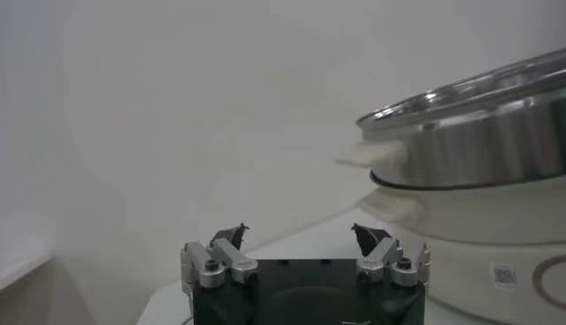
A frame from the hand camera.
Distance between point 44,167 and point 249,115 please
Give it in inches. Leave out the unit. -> 17.3
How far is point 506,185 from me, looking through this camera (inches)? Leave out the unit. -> 8.6
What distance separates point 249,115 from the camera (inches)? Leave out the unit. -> 25.3
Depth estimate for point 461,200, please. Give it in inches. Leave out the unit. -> 9.6
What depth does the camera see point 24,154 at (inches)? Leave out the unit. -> 23.1
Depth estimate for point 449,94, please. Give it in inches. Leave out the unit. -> 17.5
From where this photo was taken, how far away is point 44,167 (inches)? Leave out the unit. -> 23.5
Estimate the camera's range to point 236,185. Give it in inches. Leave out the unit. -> 26.1
